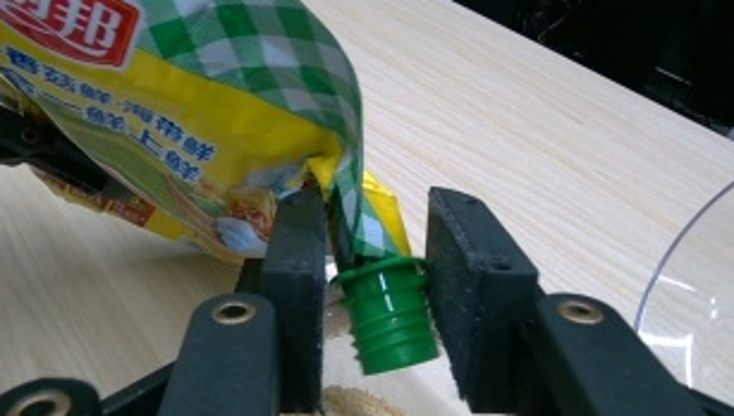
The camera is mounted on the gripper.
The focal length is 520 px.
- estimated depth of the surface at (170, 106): 12cm.
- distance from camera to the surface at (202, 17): 10cm.
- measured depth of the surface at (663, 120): 49cm.
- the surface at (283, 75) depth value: 11cm.
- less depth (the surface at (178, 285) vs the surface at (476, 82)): The surface at (178, 285).
